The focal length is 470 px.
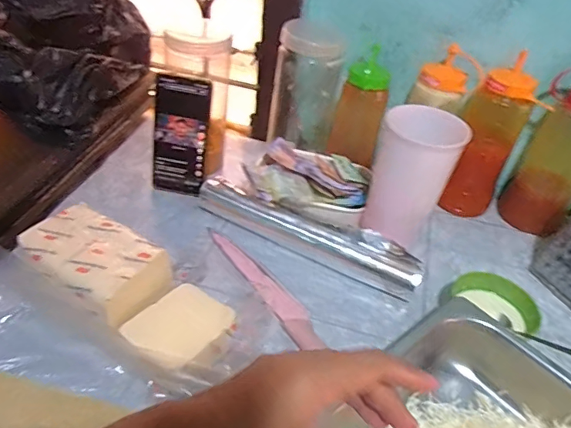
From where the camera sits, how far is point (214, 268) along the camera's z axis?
58.0 centimetres

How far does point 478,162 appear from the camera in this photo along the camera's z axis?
0.683 m

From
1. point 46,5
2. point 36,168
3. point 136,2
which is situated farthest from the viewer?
point 136,2

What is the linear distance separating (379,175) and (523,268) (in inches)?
9.89

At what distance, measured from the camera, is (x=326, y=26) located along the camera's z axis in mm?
689

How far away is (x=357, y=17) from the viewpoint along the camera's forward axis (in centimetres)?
67.3

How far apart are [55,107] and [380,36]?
1.485ft

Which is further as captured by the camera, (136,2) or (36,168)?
(136,2)

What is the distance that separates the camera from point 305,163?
0.695 metres

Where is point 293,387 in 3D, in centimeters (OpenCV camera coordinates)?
(0.4, 8.8, 23.9)

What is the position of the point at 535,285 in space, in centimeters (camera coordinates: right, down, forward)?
(32.0, 9.2, 62.6)

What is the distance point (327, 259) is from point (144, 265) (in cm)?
23.6

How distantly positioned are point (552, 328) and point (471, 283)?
10.8cm

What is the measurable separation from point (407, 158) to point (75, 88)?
1.393 feet

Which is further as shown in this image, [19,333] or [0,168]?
[0,168]

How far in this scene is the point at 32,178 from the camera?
21.97 inches

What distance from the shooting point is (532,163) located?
0.700m

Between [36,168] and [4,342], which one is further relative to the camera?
[36,168]

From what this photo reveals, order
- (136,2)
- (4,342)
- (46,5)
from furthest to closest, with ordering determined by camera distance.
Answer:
(136,2) → (46,5) → (4,342)

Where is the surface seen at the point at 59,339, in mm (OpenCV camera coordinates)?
(-227, 127, 464)

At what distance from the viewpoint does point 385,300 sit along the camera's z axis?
22.56 inches

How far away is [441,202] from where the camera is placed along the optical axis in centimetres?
72.8

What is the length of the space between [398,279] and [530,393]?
171mm
